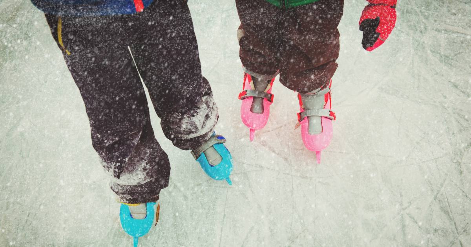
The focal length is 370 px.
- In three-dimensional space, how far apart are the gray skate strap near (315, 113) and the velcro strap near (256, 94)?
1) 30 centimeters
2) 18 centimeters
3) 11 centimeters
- 2
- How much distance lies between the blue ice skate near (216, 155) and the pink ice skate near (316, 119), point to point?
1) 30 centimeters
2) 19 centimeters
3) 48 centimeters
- 1
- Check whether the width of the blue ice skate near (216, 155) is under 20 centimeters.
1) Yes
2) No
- 1
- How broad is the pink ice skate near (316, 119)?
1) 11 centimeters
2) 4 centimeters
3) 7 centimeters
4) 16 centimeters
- 1
